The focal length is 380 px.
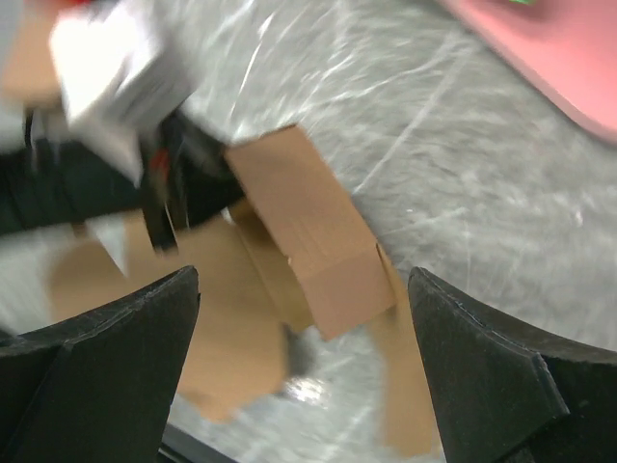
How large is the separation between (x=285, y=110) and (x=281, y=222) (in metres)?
0.19

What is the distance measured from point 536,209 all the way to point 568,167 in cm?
4.3

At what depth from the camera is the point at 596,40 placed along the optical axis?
0.954 feet

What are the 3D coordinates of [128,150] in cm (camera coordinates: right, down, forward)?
(-8.8, -3.7, 17.6)

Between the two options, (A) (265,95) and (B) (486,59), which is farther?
(A) (265,95)

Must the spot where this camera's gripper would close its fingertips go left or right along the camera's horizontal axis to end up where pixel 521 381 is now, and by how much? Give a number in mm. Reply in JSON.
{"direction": "right", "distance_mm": 42}

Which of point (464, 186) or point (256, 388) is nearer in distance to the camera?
point (256, 388)

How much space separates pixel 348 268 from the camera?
0.23 m

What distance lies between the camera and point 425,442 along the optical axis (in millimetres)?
279

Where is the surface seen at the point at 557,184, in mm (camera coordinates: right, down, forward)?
(194, -36, 301)

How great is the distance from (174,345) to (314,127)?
0.952ft

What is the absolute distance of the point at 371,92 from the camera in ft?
1.20

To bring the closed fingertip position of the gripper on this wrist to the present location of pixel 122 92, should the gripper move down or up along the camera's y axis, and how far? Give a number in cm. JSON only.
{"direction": "up", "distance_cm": 7.3}

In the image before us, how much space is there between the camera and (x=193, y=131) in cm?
23.2

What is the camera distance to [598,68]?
0.29 m

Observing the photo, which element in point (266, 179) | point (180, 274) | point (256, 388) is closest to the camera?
point (180, 274)

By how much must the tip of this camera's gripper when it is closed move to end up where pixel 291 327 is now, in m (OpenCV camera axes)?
(-0.015, 0.066, 0.176)

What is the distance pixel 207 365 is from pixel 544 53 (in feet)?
1.20

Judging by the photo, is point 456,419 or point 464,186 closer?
point 456,419

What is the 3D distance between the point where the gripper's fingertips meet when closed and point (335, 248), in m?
0.09

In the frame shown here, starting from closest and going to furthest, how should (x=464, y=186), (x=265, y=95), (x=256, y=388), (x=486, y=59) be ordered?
1. (x=256, y=388)
2. (x=464, y=186)
3. (x=486, y=59)
4. (x=265, y=95)

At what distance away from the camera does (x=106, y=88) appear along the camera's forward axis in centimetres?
14.5

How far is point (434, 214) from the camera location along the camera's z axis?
0.32 meters

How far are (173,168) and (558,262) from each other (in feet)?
0.93

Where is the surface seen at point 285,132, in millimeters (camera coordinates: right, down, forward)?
(-21, -68, 268)

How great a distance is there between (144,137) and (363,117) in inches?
9.09

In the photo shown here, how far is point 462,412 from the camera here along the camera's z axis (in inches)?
3.71
